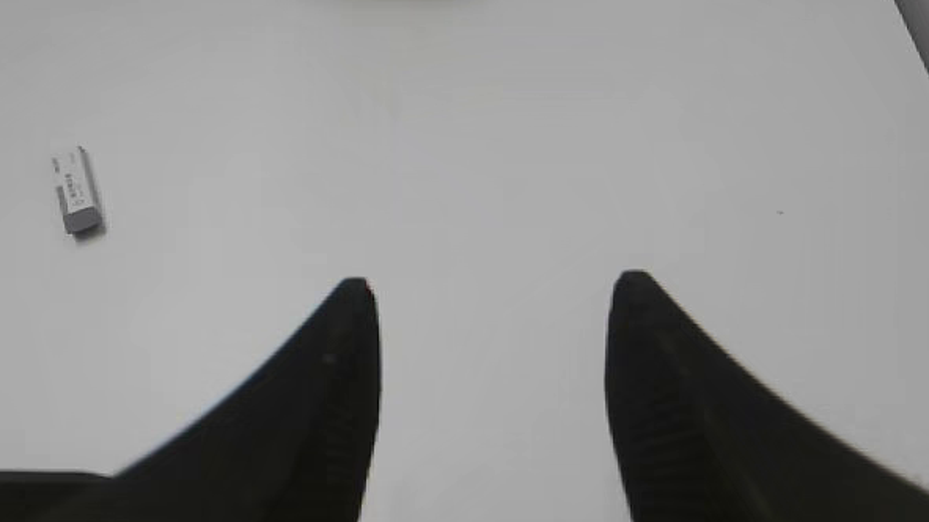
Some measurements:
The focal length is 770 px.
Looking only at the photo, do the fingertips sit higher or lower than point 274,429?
Higher.
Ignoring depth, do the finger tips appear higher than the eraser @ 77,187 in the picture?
No.
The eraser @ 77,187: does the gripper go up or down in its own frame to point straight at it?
Down.
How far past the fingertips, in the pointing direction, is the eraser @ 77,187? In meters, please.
0.269 meters.
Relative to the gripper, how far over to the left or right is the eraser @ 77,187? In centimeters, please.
Left: 21.3 centimeters.
